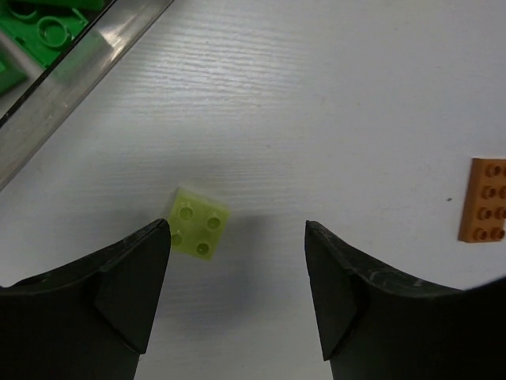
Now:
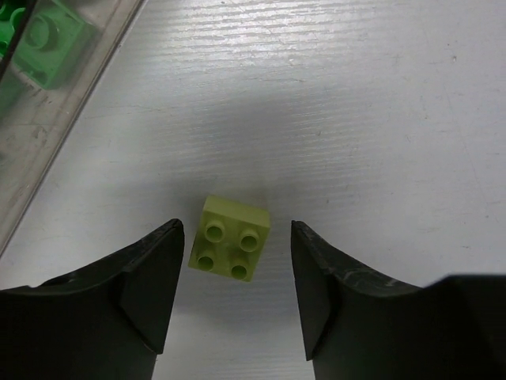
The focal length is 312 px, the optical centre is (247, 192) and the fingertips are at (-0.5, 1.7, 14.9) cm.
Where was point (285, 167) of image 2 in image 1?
[241, 169]
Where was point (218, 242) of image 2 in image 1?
[188, 222]
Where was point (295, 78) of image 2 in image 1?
[254, 103]
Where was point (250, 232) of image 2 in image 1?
[215, 214]
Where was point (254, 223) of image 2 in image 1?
[218, 208]
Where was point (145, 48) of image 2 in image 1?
[142, 64]
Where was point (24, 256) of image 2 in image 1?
out of view
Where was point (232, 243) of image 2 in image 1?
[200, 223]
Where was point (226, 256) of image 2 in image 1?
[193, 234]
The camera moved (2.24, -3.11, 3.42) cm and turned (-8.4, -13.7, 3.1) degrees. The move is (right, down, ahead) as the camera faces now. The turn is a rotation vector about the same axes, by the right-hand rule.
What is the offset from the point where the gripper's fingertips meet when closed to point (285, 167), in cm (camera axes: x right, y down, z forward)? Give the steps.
In image 1: (241, 169)
Lens distortion: small
With the camera's turn undone = (241, 169) rotated by (8.4, 13.7, -3.1) degrees = (315, 119)
Shift in y = 119 − 167 = -48 px
Pixels from centre = 119 − 192 = -73 px
Depth = (focal length × move down − pixels from centre × move ahead) / shift = (312 × (-3.11) − (-73) × 3.42) / (-48) = (-970.32 − (-249.66)) / (-48) = -720.66 / (-48) = 15.0 cm
Right of the camera = (x − centre x) × depth / focal length = (285 − 247) × 15.0 / 312 = 1.8 cm
Down from the camera = (y − centre y) × depth / focal length = (167 − 192) × 15.0 / 312 = -1.2 cm
From the fingertips = (right, down, depth) − fingertips = (1.8, -1.2, 15.0) − (-0.5, 1.7, 14.9) = (2.3, -2.9, 0.1) cm
Would the fingertips close on that exact spot? no
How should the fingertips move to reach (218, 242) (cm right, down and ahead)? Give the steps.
In image 1: (188, 222)
Lens distortion: small
With the camera's turn undone = (188, 222) rotated by (8.4, 13.7, -3.1) degrees = (264, 177)
Shift in y = 177 − 242 = -65 px
Pixels from centre = 177 − 192 = -15 px
Depth = (focal length × move down − pixels from centre × move ahead) / shift = (312 × (-3.11) − (-15) × 3.42) / (-65) = (-970.32 − (-51.3)) / (-65) = -919.02 / (-65) = 14.1 cm
Right of the camera = (x − centre x) × depth / focal length = (218 − 247) × 14.1 / 312 = -1.3 cm
Down from the camera = (y − centre y) × depth / focal length = (242 − 192) × 14.1 / 312 = 2.3 cm
From the fingertips = (right, down, depth) − fingertips = (-1.3, 2.3, 14.1) − (-0.5, 1.7, 14.9) = (-0.8, 0.6, -0.8) cm
Would the fingertips close on that exact spot? yes
